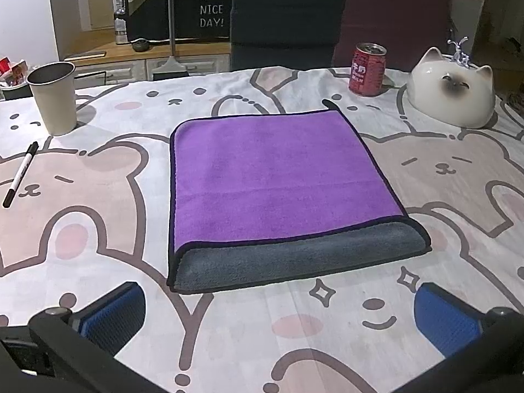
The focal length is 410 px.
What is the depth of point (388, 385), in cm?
33.6
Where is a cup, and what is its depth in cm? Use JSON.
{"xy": [51, 81], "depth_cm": 58.2}
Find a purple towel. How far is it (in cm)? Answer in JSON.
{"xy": [251, 180], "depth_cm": 53.7}
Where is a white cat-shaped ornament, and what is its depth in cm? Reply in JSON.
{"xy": [449, 88], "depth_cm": 67.0}
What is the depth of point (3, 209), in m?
0.46
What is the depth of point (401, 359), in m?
0.36
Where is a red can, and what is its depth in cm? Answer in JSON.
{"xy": [370, 57], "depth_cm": 70.7}
